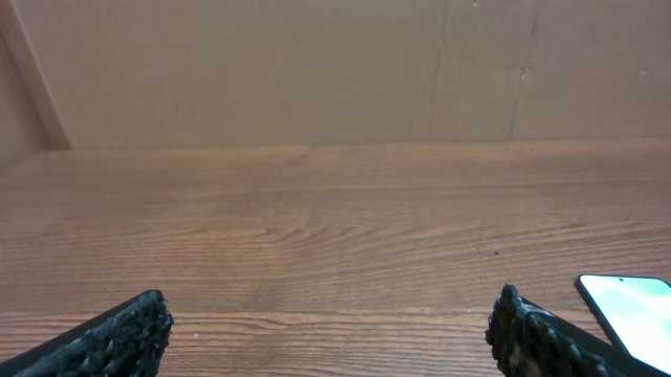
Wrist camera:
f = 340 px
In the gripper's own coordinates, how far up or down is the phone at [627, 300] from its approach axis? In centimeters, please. Move 14.4 cm down.
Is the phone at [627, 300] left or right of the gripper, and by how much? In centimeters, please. 25.4 cm right, approximately.
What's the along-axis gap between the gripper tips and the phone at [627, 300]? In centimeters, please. Approximately 15.1 cm.
